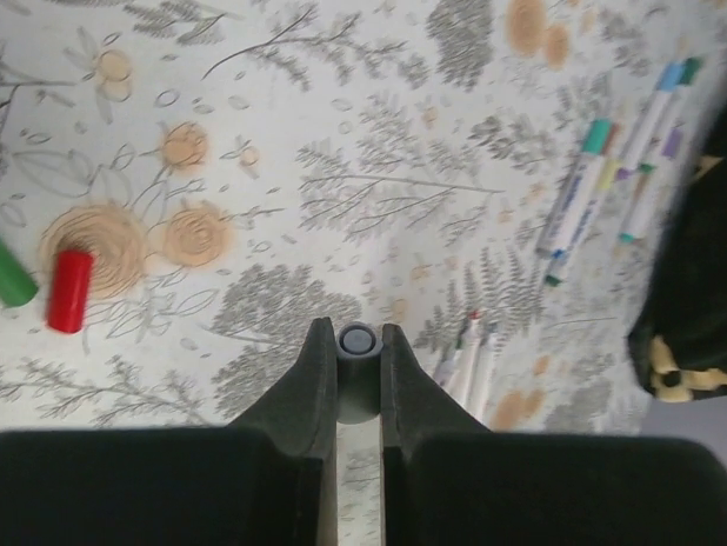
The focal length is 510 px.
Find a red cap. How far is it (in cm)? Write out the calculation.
Position in the image: (73, 272)
Edge pixels: (62, 330), (76, 251)
Apparent size = sqrt((76 - 62)**2 + (330 - 251)**2) = 80 px
Real size ~ 3.1 cm
Distance = focal length * real size / apparent size = 510 * 3.1 / 80 = 19.8 cm
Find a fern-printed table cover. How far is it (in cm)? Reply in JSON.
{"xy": [291, 140], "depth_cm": 24.1}
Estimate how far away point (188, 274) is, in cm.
22.6
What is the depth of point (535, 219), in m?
0.394
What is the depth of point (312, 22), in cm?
23.1
